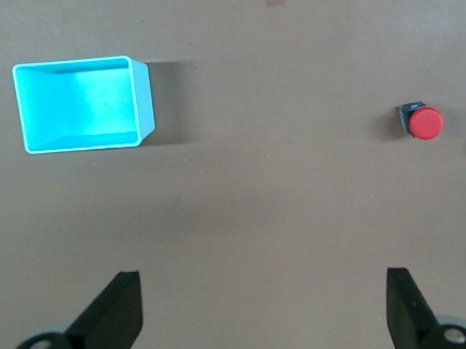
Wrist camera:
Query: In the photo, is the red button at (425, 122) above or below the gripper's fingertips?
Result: In the photo, the red button at (425, 122) is above the gripper's fingertips.
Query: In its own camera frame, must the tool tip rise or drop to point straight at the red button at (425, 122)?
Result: Nudge it up.
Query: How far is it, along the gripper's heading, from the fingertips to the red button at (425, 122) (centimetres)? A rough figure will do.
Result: Close to 32 cm.
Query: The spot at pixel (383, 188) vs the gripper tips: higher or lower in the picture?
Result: The spot at pixel (383, 188) is higher in the picture.
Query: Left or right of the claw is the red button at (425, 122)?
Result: Right, as far as I can tell.
